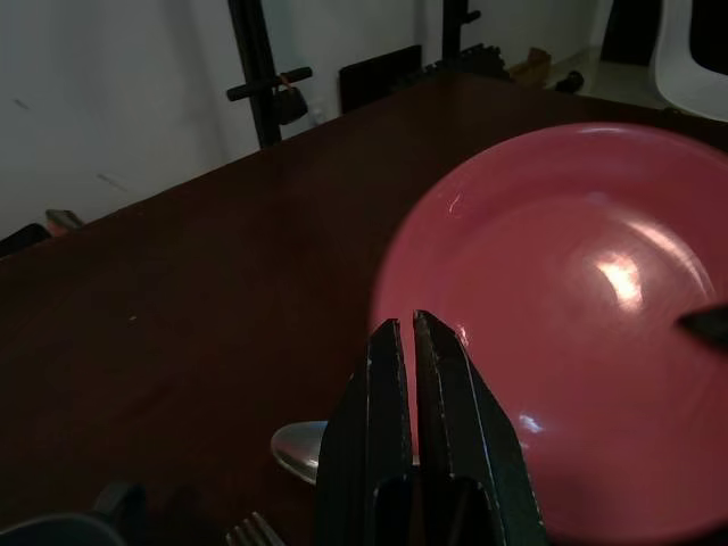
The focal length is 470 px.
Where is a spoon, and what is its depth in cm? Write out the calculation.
Location: (303, 446)
Opposite edges: (291, 472), (301, 422)
Size in the image = √((301 - 291)² + (472 - 422)²) = 51 px
Physical size ≈ 2.7 cm
Distance = focal length × physical size / size in the image = 470 × 2.7 / 51 = 24.9 cm
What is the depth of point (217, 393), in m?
0.31
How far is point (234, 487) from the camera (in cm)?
26.1
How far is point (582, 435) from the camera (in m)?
0.17
